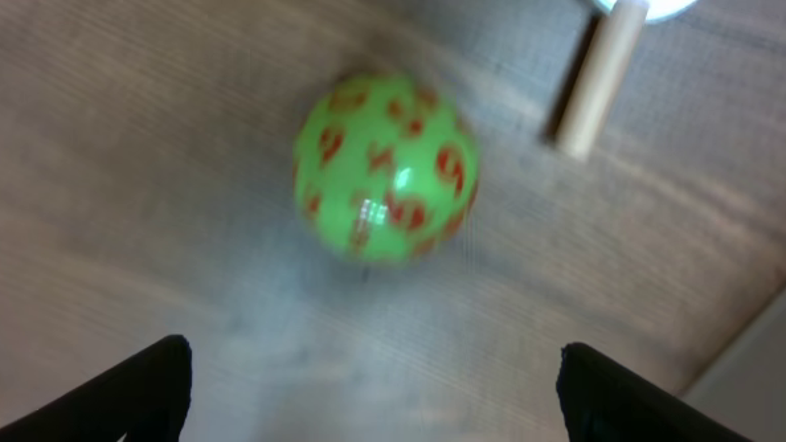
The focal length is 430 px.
the green numbered ball forward offset from the fingertips along the tool axis: 47 millimeters
lateral and vertical end effector move to the green numbered ball: right: 2 millimeters; up: 34 millimeters
